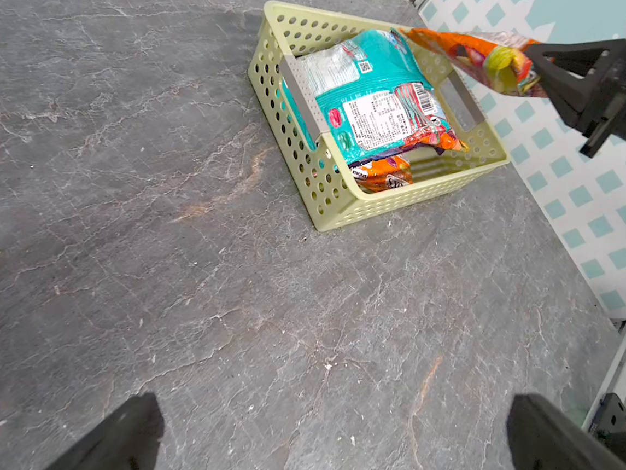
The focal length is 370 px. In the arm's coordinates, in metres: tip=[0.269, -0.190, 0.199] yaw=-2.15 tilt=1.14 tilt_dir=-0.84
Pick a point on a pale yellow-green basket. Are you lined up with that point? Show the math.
Pale yellow-green basket: pixel (344, 203)
Spot straight below the gripper: (179, 456)
Error right in the image ≈ 0.088 m
Error up in the image ≈ 0.175 m
Image right, in the arm's axes = (cos(yaw), sin(yaw)) = (cos(-2.15), sin(-2.15)) = (-0.547, -0.837)
Image up, in the arm's axes = (-sin(yaw), cos(yaw)) = (0.837, -0.547)
Move = error right * image right + error up * image up = 0.088 * (-0.547, -0.837) + 0.175 * (0.837, -0.547) = (0.098, -0.169) m
Target = tip + move = (0.269, -0.190) + (0.098, -0.169) = (0.367, -0.359) m
Distance to move = sqrt(0.098^2 + (-0.169)^2) = 0.195 m
Lined up (within 0.02 m)? 0.195 >= 0.02, so no
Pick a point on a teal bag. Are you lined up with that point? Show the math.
Teal bag: pixel (370, 104)
Spot straight below the gripper: (179, 456)
Error right in the image ≈ 0.105 m
Error up in the image ≈ 0.278 m
Image right, in the arm's axes = (cos(yaw), sin(yaw)) = (cos(-2.15), sin(-2.15)) = (-0.547, -0.837)
Image up, in the arm's axes = (-sin(yaw), cos(yaw)) = (0.837, -0.547)
Move = error right * image right + error up * image up = 0.105 * (-0.547, -0.837) + 0.278 * (0.837, -0.547) = (0.175, -0.240) m
Target = tip + move = (0.269, -0.190) + (0.175, -0.240) = (0.444, -0.430) m
Distance to move = sqrt(0.175^2 + (-0.240)^2) = 0.297 m
Lined up (within 0.02 m)? 0.297 >= 0.02, so no
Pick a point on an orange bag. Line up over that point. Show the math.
Orange bag: pixel (383, 175)
Spot straight below the gripper: (179, 456)
Error right in the image ≈ 0.161 m
Error up in the image ≈ 0.255 m
Image right, in the arm's axes = (cos(yaw), sin(yaw)) = (cos(-2.15), sin(-2.15)) = (-0.547, -0.837)
Image up, in the arm's axes = (-sin(yaw), cos(yaw)) = (0.837, -0.547)
Move = error right * image right + error up * image up = 0.161 * (-0.547, -0.837) + 0.255 * (0.837, -0.547) = (0.125, -0.274) m
Target = tip + move = (0.269, -0.190) + (0.125, -0.274) = (0.394, -0.464) m
Distance to move = sqrt(0.125^2 + (-0.274)^2) = 0.301 m
Lined up before the move (within 0.02 m)? 0.301 >= 0.02, so no
